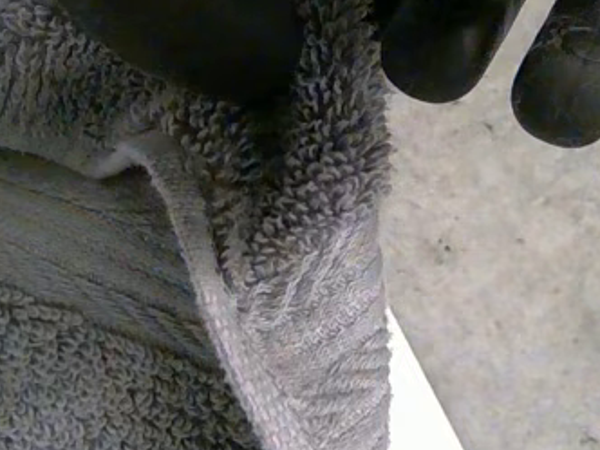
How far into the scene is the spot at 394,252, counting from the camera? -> 68.5 centimeters.
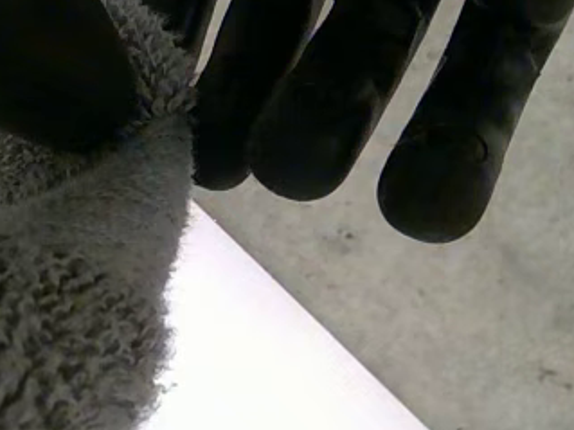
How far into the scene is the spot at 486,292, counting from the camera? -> 62.4 centimeters.
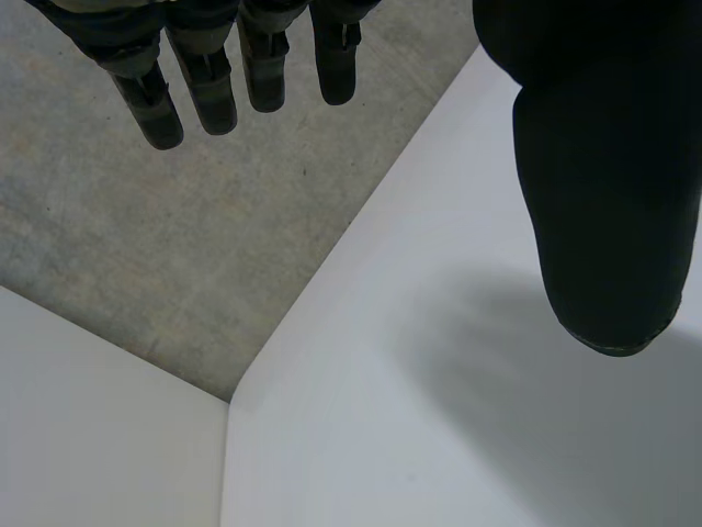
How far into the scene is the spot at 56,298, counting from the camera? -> 58.8 centimeters.
